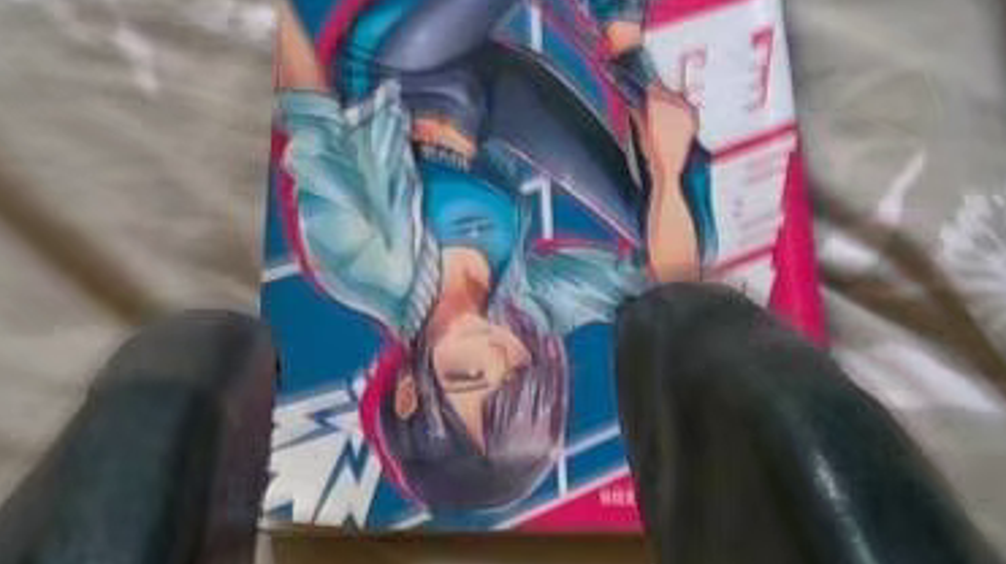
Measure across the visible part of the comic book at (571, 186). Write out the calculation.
Real size ≈ 14.8 cm
Edges: (272, 174), (803, 196)
Apparent size = √((803 - 272)² + (196 - 174)²) = 531 px
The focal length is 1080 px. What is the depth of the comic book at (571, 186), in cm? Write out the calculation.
Depth = focal length × real size / apparent size = 1080 × 14.8 / 531 = 30.1 cm
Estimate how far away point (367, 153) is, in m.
0.306
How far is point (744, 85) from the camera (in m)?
0.313
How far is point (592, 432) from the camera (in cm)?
27.9
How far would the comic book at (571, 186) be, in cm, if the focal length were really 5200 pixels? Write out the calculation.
Depth = focal length × real size / apparent size = 5200 × 14.8 / 531 = 144.9 cm
